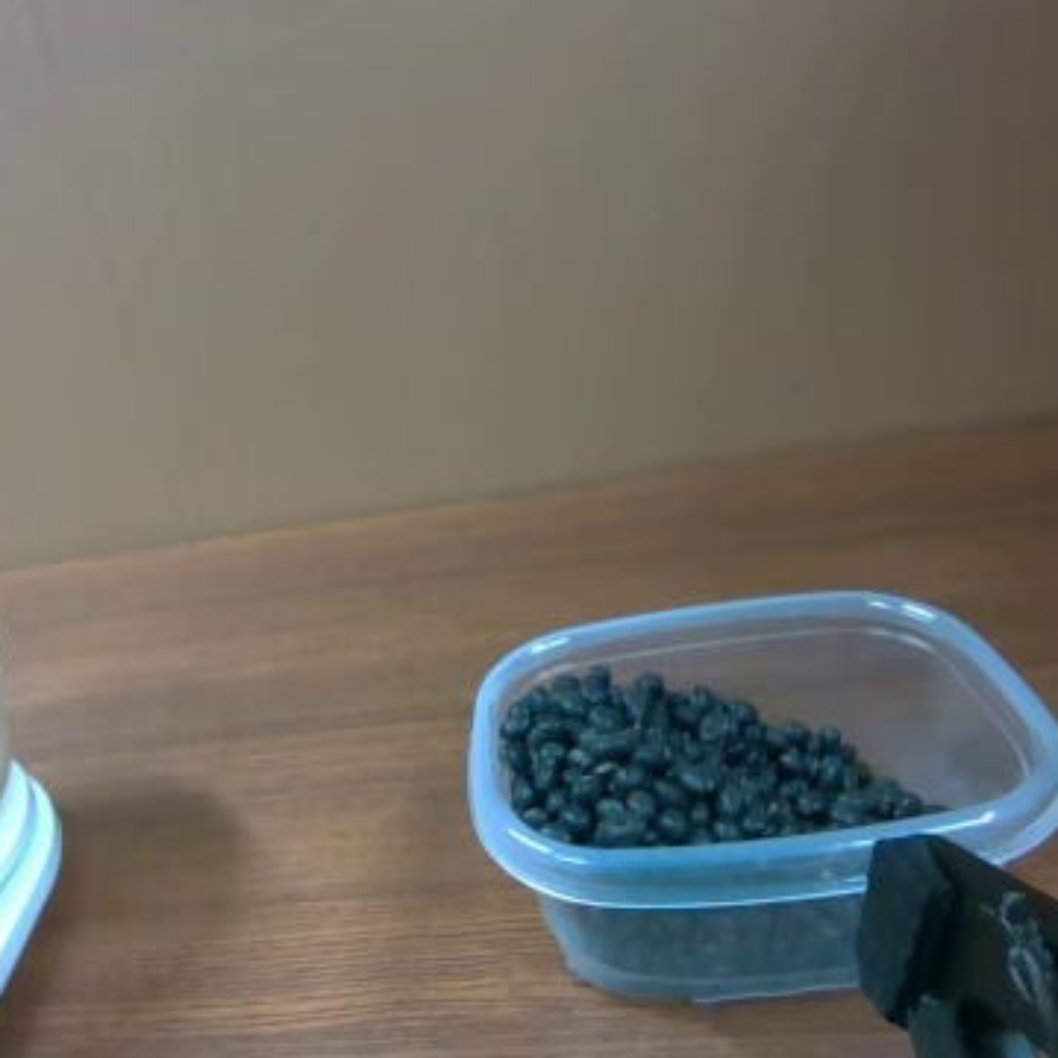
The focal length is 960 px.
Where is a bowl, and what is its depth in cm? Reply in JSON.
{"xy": [703, 924], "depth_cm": 24.8}
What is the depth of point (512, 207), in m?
0.556
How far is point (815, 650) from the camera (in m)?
0.324
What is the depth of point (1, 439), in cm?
63.5
